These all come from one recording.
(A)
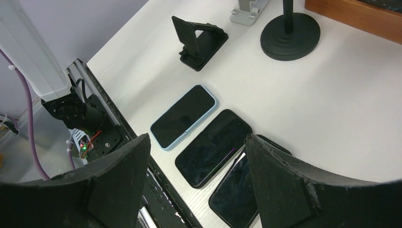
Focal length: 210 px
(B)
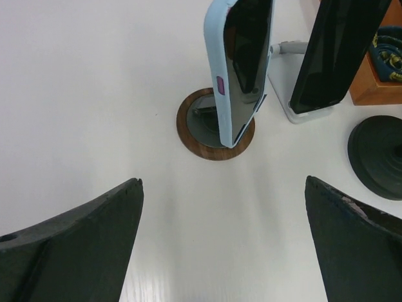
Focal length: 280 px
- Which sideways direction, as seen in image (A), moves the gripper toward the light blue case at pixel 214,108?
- Right
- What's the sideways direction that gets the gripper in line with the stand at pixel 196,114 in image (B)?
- Left
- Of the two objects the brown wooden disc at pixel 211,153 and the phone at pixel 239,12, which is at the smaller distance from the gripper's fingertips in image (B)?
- The phone
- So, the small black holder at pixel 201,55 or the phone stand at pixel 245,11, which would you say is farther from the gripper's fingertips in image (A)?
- The phone stand
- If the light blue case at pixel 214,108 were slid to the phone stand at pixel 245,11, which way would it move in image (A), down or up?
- Up
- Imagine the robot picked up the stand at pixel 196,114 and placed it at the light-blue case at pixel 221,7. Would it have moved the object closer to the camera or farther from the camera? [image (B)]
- Closer
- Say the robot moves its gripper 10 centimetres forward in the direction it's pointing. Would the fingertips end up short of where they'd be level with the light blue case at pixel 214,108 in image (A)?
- Yes
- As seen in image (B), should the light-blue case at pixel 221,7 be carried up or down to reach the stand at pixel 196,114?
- Down
